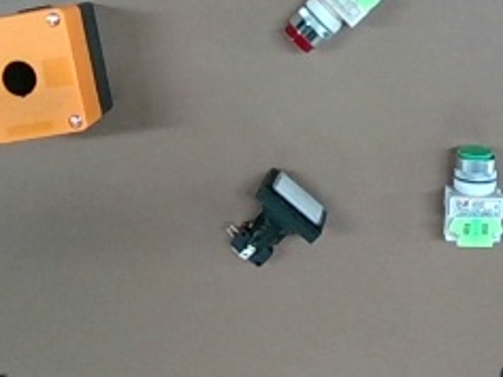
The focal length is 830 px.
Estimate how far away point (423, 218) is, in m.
0.58
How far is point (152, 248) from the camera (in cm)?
58.9
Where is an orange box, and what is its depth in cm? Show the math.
Location: (35, 73)
Edge pixels: (21, 13), (45, 134)
Span in pixels = √((45 - 21)² + (134 - 13)²) = 123 px
Actual span ≈ 7.6 cm
Depth = focal length × actual span / span in pixels = 830 × 7.6 / 123 = 51.3 cm
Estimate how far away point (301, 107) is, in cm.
56.8
